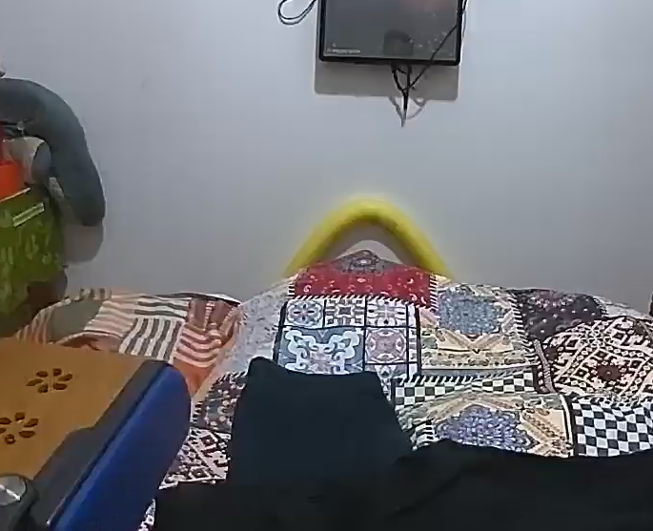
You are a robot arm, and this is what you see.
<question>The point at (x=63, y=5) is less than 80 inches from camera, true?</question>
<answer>yes</answer>
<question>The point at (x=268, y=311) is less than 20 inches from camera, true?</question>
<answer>no</answer>
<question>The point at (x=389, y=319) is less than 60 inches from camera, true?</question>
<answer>yes</answer>
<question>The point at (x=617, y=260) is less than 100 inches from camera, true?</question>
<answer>yes</answer>
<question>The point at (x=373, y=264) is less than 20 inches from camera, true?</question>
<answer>no</answer>
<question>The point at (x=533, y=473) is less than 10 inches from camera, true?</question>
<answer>no</answer>
